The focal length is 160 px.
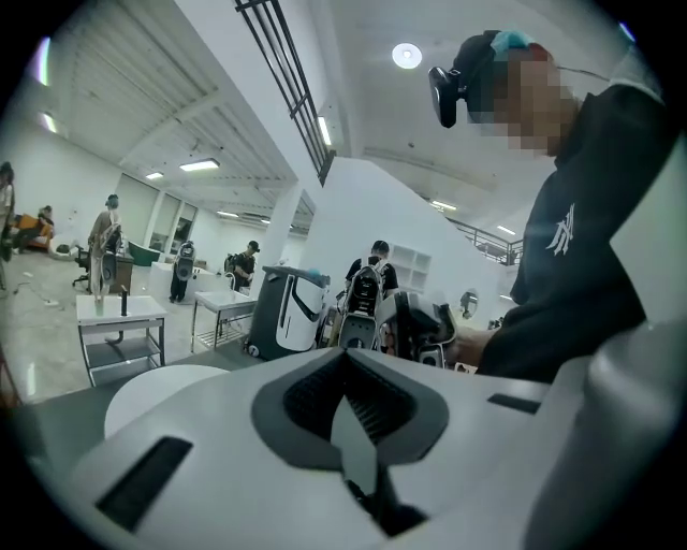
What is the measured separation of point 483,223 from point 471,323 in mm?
4826

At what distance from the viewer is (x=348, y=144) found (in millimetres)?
3899

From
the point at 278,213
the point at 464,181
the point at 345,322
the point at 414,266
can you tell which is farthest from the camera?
the point at 464,181

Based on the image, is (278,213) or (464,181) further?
(464,181)

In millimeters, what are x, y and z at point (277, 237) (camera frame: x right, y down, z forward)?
(-884, -467, 2156)

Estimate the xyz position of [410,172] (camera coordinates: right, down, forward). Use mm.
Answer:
(2526, -3592, 5089)

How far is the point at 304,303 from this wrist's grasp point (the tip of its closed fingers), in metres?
1.57

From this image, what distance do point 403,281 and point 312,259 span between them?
1.62m

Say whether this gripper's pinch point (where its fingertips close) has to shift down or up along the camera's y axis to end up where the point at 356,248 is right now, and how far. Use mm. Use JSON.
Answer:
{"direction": "up", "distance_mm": 449}

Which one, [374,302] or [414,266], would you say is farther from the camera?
[414,266]

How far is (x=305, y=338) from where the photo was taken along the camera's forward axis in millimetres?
1630

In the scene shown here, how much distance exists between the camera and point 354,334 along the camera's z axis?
4.537 feet

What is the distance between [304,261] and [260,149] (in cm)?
196.9

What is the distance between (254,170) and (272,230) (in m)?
1.42

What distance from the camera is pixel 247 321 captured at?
6.666ft

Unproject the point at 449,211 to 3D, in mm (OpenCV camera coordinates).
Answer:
(4707, -2623, 6055)

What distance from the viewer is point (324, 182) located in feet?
10.17

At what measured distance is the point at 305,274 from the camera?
1.66 m

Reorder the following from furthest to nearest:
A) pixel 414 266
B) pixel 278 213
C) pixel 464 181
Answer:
1. pixel 464 181
2. pixel 414 266
3. pixel 278 213

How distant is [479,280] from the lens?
2.49 meters

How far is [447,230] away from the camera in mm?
2649

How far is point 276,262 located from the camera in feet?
7.16

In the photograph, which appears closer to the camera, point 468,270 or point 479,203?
point 468,270

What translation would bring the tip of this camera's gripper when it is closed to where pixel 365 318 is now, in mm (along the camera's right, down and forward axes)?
(211, 368, 1294)

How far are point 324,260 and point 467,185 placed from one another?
18.954ft

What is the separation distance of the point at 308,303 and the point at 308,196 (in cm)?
193.2

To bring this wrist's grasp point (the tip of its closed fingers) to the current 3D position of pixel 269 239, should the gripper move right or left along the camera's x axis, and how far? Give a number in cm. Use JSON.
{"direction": "left", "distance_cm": 100.0}
